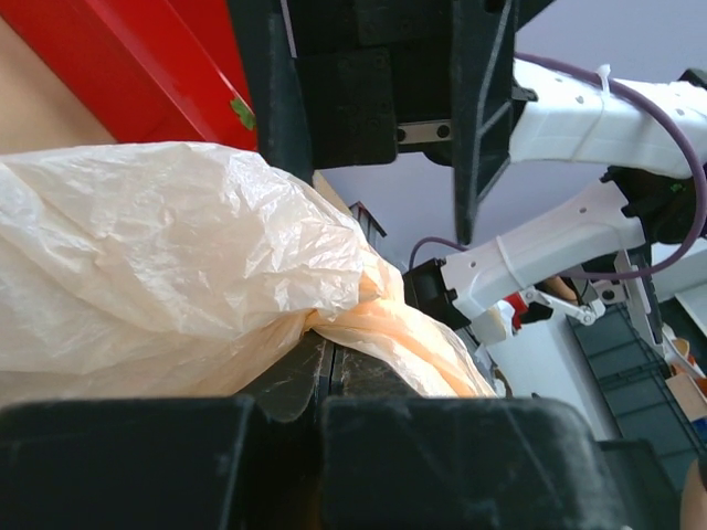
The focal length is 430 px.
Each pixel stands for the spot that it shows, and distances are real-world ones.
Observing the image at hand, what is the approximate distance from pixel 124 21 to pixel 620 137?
50.8cm

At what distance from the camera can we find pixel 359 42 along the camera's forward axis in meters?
0.165

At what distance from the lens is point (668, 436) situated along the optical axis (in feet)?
6.182

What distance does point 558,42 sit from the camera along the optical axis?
2.065ft

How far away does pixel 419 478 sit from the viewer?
0.031 meters

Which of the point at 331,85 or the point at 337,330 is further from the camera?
the point at 331,85

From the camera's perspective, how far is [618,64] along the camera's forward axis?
2.111ft

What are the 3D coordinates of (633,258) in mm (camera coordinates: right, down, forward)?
(390, -17, 602)

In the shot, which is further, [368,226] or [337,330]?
[368,226]

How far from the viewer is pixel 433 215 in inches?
31.50

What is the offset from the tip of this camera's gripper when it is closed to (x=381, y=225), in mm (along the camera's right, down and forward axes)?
(53, -101, 664)

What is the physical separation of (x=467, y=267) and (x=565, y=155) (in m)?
0.182

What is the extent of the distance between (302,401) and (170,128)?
1.111 feet

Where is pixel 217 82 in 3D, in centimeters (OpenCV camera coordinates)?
(-18.2, -24.7, 56.0)

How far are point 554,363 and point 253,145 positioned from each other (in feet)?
6.809

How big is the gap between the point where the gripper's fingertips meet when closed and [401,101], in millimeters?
95

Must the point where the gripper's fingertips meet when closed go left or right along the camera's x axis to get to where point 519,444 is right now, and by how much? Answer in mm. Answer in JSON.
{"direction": "right", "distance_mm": 18}

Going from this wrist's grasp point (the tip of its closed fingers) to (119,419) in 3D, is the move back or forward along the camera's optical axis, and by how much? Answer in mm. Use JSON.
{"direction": "back", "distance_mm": 116}

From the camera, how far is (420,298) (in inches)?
19.16

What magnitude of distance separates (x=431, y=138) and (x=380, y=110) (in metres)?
0.025

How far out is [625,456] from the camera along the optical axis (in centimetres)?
166.1

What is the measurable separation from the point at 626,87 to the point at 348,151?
227mm

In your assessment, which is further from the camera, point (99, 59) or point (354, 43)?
point (99, 59)

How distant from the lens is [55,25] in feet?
1.043

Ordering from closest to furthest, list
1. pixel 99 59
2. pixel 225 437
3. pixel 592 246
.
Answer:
pixel 225 437
pixel 99 59
pixel 592 246

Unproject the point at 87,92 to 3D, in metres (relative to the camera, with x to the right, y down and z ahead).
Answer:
(-0.217, -0.145, 0.345)

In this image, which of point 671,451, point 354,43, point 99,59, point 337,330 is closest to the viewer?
point 337,330
